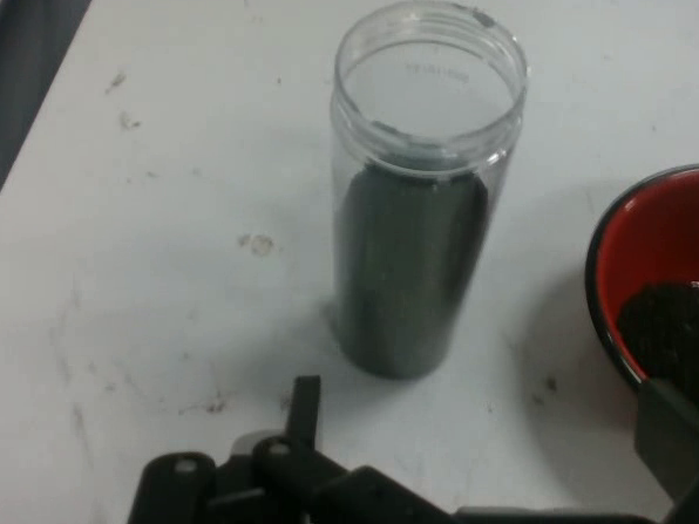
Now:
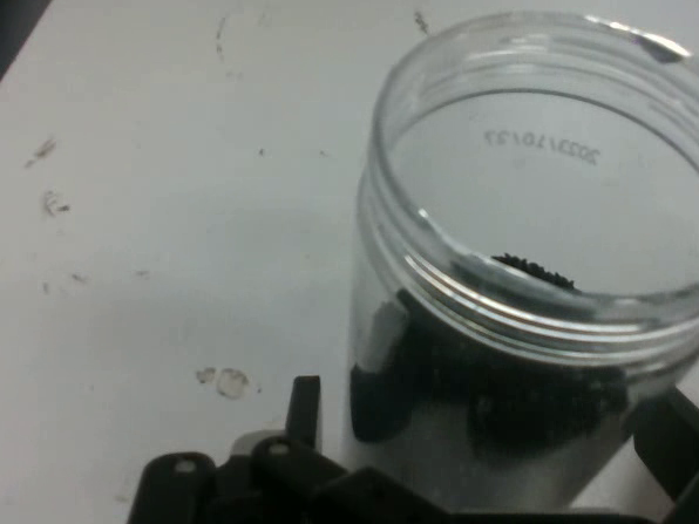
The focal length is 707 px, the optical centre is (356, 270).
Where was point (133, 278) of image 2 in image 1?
[189, 174]
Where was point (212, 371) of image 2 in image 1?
[248, 236]
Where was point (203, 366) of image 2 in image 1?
[242, 233]
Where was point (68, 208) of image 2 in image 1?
[139, 124]
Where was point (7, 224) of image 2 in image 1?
[96, 136]
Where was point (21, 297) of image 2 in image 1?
[112, 187]
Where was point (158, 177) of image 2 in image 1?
[203, 101]
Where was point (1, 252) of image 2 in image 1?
[94, 156]
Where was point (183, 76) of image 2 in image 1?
[217, 22]
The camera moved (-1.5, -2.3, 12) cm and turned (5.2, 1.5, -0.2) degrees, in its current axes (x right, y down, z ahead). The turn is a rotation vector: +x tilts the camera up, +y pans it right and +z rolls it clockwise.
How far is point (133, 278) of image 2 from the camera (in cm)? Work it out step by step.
Match in image 1: (189, 174)
Lens distortion: small
With the camera's turn undone = (189, 174) rotated by (-5.2, -1.5, 0.2) degrees = (171, 238)
Shift in y = 238 - 278 = -40 px
Pixels from centre = 238 - 270 = -32 px
Depth = (focal length · move down - pixels from centre · move ahead) / shift = (707 · (-2.3) - (-32) · 12) / (-40) = (-1626.1 - (-384)) / (-40) = -1242.1 / (-40) = 31.1 cm
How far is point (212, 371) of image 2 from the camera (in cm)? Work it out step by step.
Match in image 1: (248, 236)
Lens distortion: small
With the camera's turn undone = (248, 236) rotated by (-5.2, -1.5, 0.2) degrees = (229, 300)
Shift in y = 300 - 371 = -71 px
Pixels from centre = 300 - 270 = 30 px
Depth = (focal length · move down - pixels from centre · move ahead) / shift = (707 · (-2.3) - 30 · 12) / (-71) = (-1626.1 - 360) / (-71) = -1986.1 / (-71) = 28.0 cm
